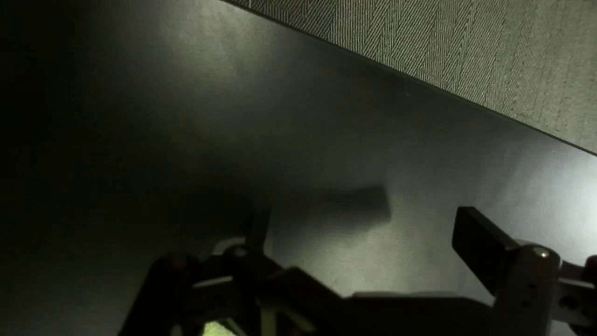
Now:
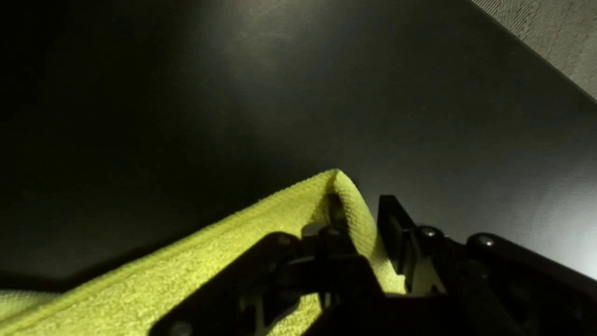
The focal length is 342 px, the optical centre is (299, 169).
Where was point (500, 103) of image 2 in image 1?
[404, 149]
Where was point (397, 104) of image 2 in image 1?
[287, 181]
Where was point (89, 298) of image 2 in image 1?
out of view
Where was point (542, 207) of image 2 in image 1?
hidden
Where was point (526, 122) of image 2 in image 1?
[438, 161]
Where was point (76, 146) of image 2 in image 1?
out of view
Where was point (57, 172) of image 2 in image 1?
out of view
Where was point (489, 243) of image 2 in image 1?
on the gripper
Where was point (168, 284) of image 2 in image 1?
out of view
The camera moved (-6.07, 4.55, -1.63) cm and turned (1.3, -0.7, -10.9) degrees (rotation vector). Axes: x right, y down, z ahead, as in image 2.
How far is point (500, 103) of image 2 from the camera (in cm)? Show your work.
Same point in image 1: (404, 149)
Lens distortion: small
Without the rotation = (404, 149) rotated by (-1.3, 0.7, 10.9) degrees = (410, 177)
Shift in x = 410 - 500 = -90 px
Pixels from centre = 410 - 299 = 111 px
Depth = (focal length * move right - pixels from centre * move ahead) / shift = (342 * (-6.07) - 111 * (-1.63)) / (-90) = (-2075.94 - (-180.93)) / (-90) = -1895.01 / (-90) = 21.1 cm
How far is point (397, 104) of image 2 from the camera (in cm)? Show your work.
Same point in image 1: (287, 181)
Lens distortion: small
Without the rotation = (287, 181) rotated by (-1.3, 0.7, 10.9) degrees = (288, 187)
Shift in x = 288 - 397 = -109 px
Pixels from centre = 288 - 299 = -11 px
Depth = (focal length * move right - pixels from centre * move ahead) / shift = (342 * (-6.07) - (-11) * (-1.63)) / (-109) = (-2075.94 - 17.93) / (-109) = -2093.87 / (-109) = 19.2 cm
